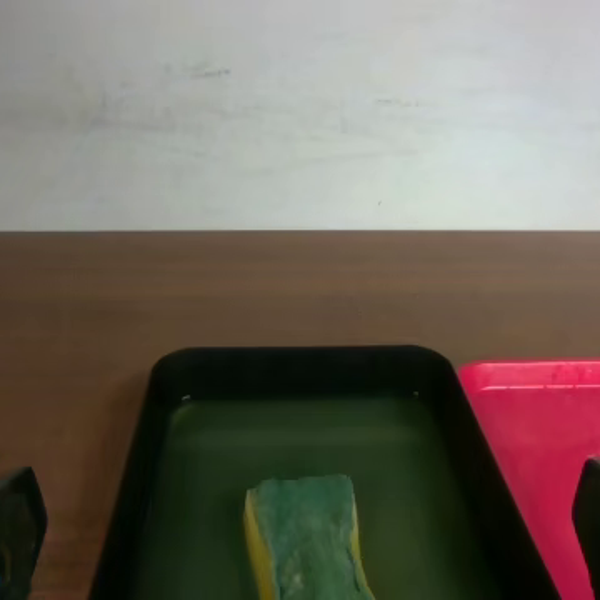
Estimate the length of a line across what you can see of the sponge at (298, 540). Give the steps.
True size ≈ 5.1 cm
Opposite edges: (249, 545), (357, 536)
Size in the image = sqrt((357 - 249)^2 + (545 - 536)^2) = 108 px
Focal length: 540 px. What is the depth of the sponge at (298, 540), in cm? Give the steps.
Depth = focal length * true size / size in the image = 540 * 5.1 / 108 = 25.5 cm
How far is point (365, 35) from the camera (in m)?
0.54
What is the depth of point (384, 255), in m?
0.58
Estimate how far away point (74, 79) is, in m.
0.54
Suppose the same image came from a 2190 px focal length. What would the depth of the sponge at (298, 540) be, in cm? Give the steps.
Depth = focal length * true size / size in the image = 2190 * 5.1 / 108 = 103.4 cm
